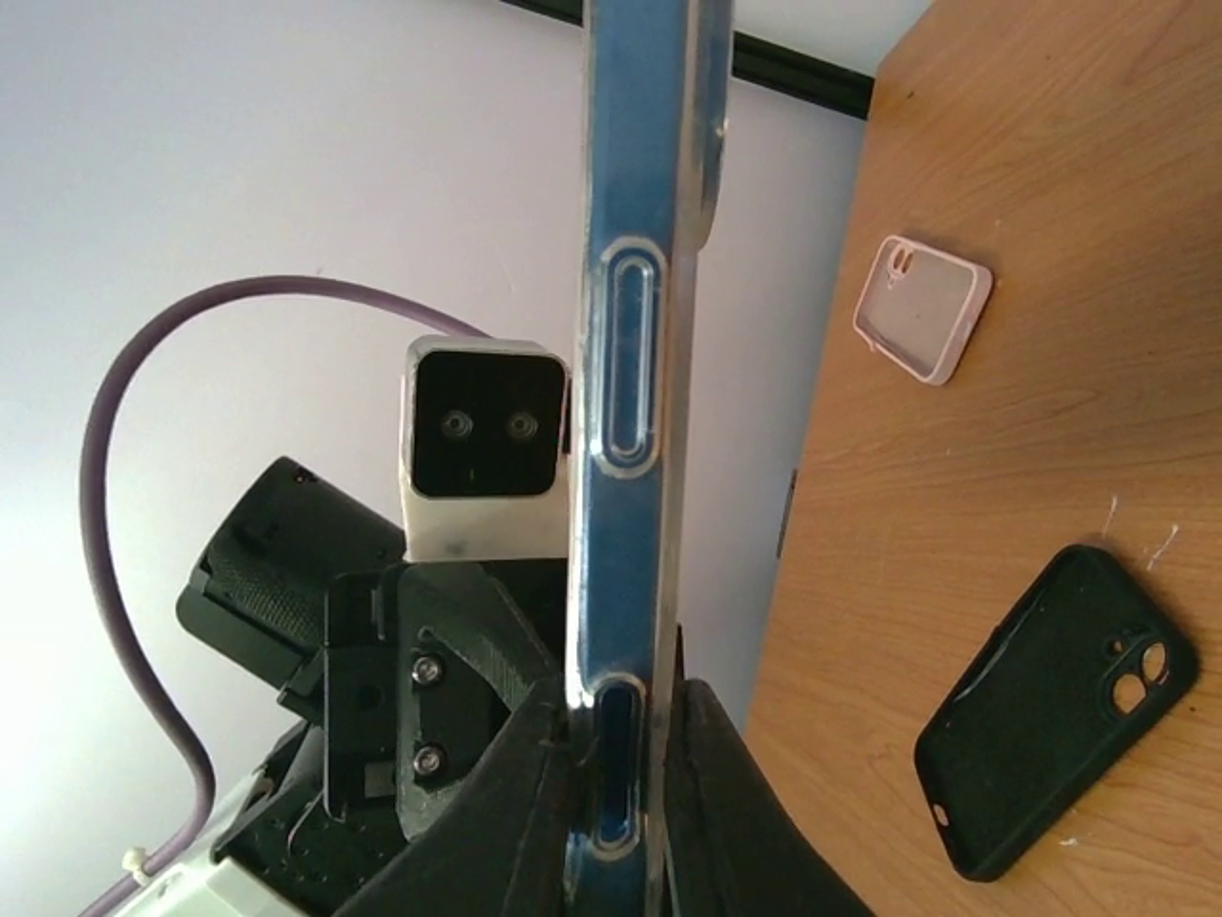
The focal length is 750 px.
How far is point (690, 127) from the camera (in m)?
0.06
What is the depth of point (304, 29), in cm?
68.9
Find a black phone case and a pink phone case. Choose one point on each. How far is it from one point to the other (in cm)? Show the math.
Black phone case: at (1028, 726), depth ≈ 32.5 cm
Pink phone case: at (923, 297), depth ≈ 50.1 cm
Offset across the image ≈ 22.7 cm
Depth offset = 50.1 - 32.5 = 17.6 cm
Total distance = √(offset across the image² + depth offset²) = √(22.7² + 17.6²) = 28.7 cm
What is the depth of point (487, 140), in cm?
71.3
